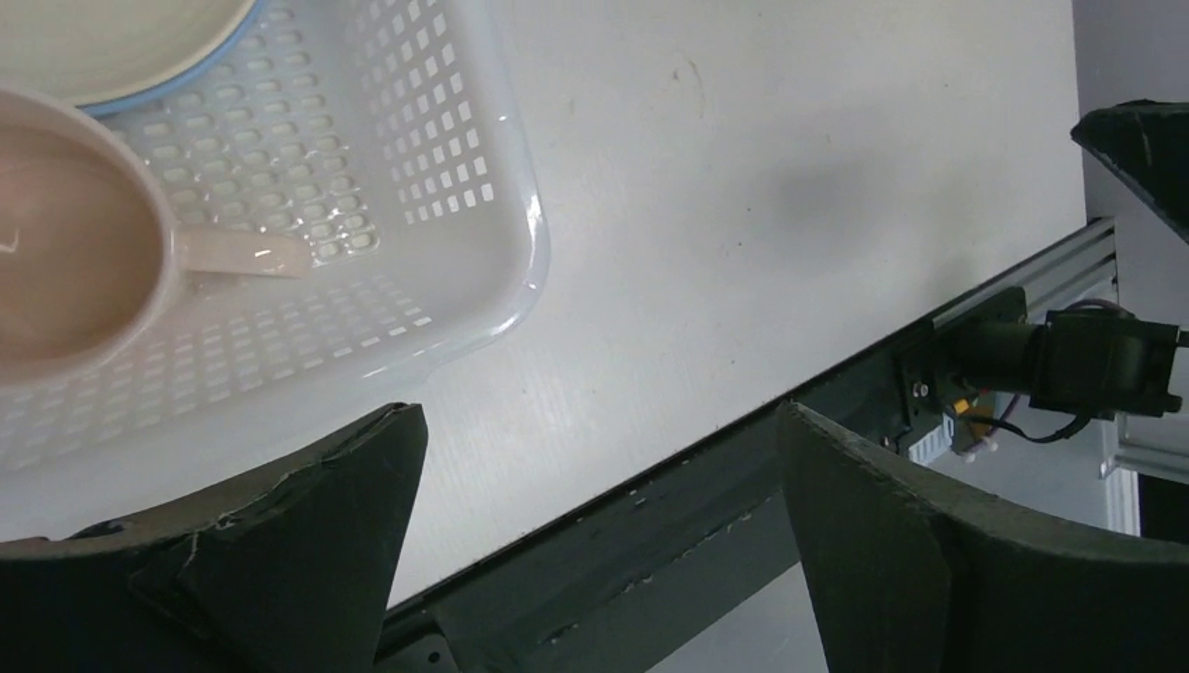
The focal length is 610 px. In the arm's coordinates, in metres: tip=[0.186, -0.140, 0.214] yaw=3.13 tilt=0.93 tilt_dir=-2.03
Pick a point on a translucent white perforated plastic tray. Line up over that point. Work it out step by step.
Translucent white perforated plastic tray: pixel (340, 140)
Going straight down, the gripper lands at: (400, 360)
Error right in the image ≈ -0.028 m
Error up in the image ≈ 0.109 m
Image right, in the arm's axes = (cos(yaw), sin(yaw)) = (cos(3.13), sin(3.13)) = (-1.000, 0.012)
Image up, in the arm's axes = (-sin(yaw), cos(yaw)) = (-0.012, -1.000)
Move = error right × image right + error up × image up = -0.028 × (-1.000, 0.012) + 0.109 × (-0.012, -1.000) = (0.027, -0.109) m
Goal = tip + move = (0.186, -0.140) + (0.027, -0.109) = (0.213, -0.249) m
Distance to move = √(0.027² + (-0.109)²) = 0.112 m
Lined up before the move (within 0.02 m)? 0.112 ≥ 0.02, so no
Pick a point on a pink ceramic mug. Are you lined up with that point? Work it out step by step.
Pink ceramic mug: pixel (97, 248)
Going straight down, the gripper lands at: (400, 360)
Error right in the image ≈ -0.123 m
Error up in the image ≈ 0.053 m
Image right, in the arm's axes = (cos(yaw), sin(yaw)) = (cos(3.13), sin(3.13)) = (-1.000, 0.012)
Image up, in the arm's axes = (-sin(yaw), cos(yaw)) = (-0.012, -1.000)
Move = error right × image right + error up × image up = -0.123 × (-1.000, 0.012) + 0.053 × (-0.012, -1.000) = (0.122, -0.054) m
Goal = tip + move = (0.186, -0.140) + (0.122, -0.054) = (0.308, -0.194) m
Distance to move = √(0.122² + (-0.054)²) = 0.133 m
Lined up (within 0.02 m)? 0.133 ≥ 0.02, so no
